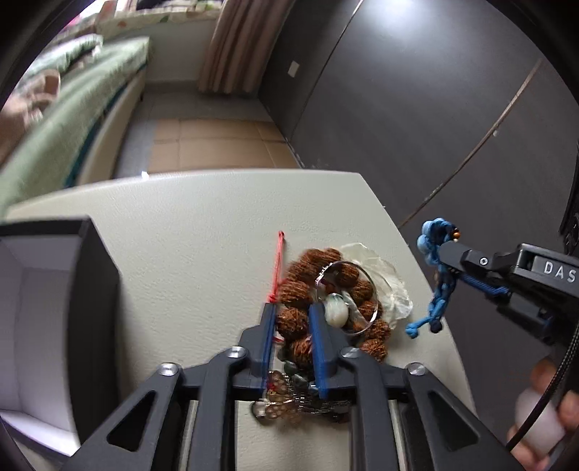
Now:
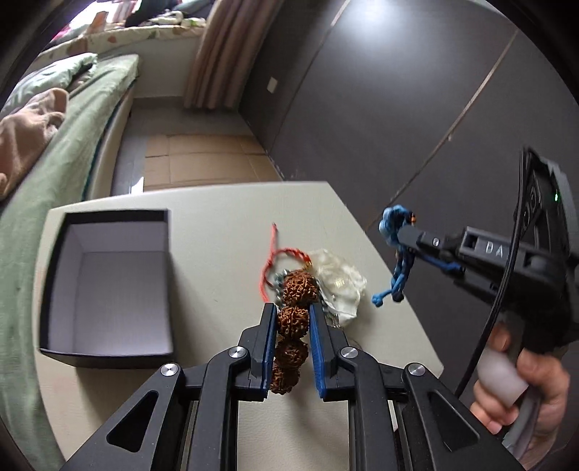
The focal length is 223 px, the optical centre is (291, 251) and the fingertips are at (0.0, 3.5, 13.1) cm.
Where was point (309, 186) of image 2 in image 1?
[333, 175]
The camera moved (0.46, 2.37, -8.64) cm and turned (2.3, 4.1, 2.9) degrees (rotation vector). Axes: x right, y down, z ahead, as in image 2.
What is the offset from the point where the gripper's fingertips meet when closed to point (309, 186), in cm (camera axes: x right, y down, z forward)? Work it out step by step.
Match in image 1: (333, 175)
Lens distortion: small
Without the rotation = (333, 175) rotated by (-2.3, -4.1, -2.9) degrees = (313, 184)
Parallax in x = 313 − 309 = 4 px, too small to triangulate
Estimated depth ≈ 35.1 cm
Right of the camera ≈ 2.9 cm
Down from the camera ≈ -10.7 cm
Offset = (right, down, depth) − fingertips = (2.9, -10.7, 35.1) − (0.0, 3.5, 13.1) = (2.9, -14.2, 22.0) cm
Would the fingertips close on that exact spot? no
